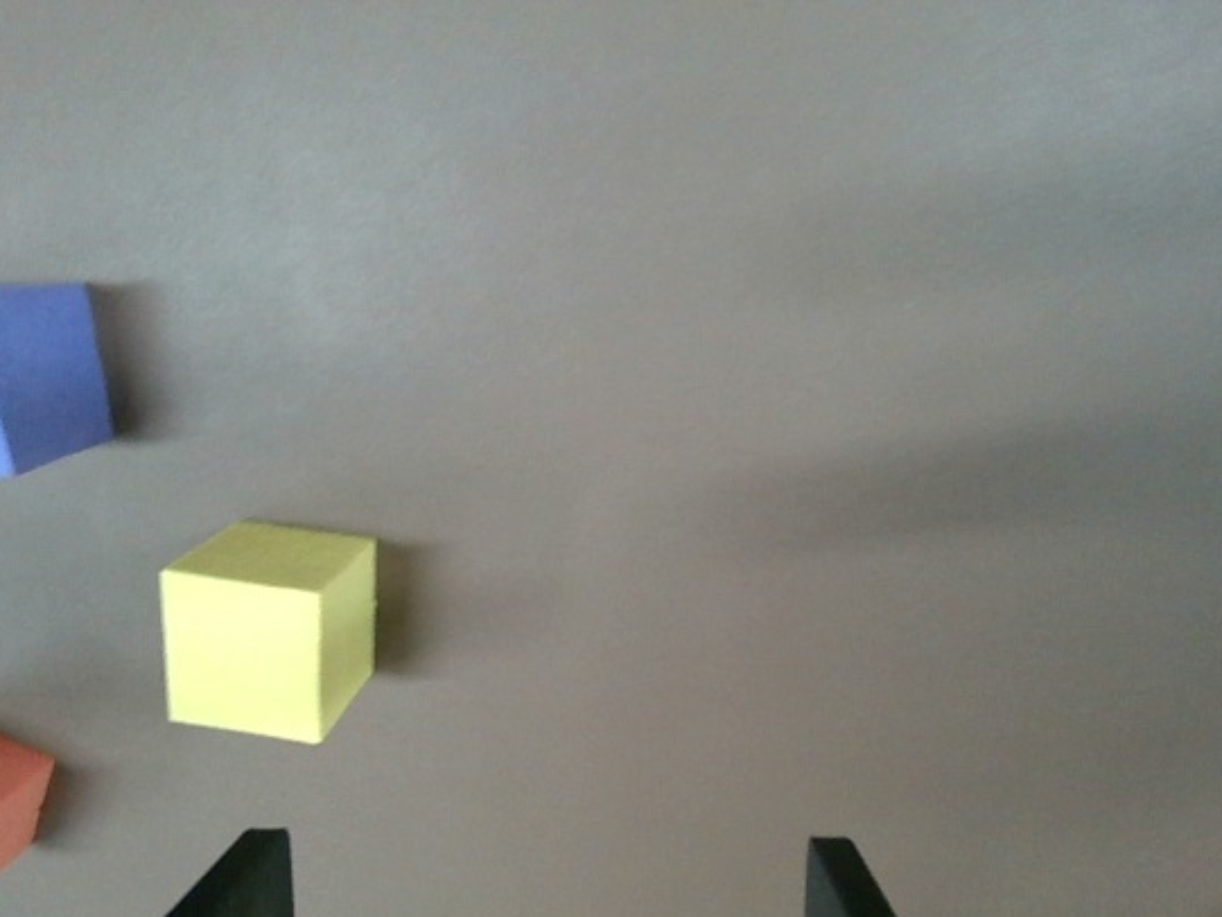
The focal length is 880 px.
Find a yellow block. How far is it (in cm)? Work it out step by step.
Location: (269, 610)
Endpoints: (164, 629), (374, 634)
Span in pixels = sqrt((374 - 164)**2 + (634 - 629)**2) = 210 px
True span ~ 8.0 cm
Depth = focal length * true span / span in pixels = 880 * 8.0 / 210 = 33.5 cm
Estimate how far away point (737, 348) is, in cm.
32.3
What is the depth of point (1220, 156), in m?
0.287
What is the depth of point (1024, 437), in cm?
32.4
